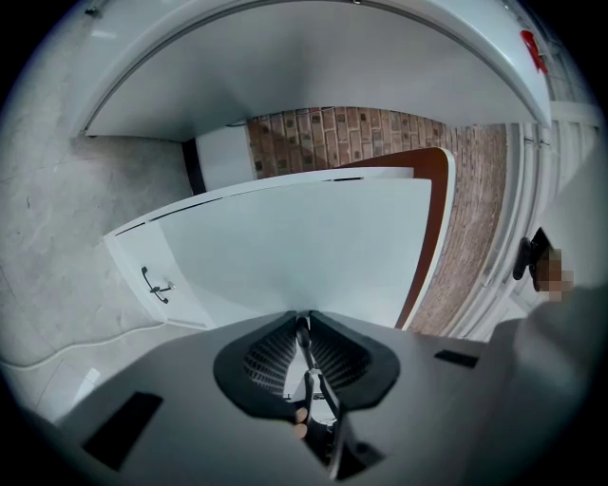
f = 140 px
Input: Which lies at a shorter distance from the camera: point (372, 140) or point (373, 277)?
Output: point (373, 277)
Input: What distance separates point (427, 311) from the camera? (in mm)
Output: about 1164 mm
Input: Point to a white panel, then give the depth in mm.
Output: (304, 248), 92 mm
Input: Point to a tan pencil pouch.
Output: not in the image
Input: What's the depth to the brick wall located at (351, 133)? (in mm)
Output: about 580 mm
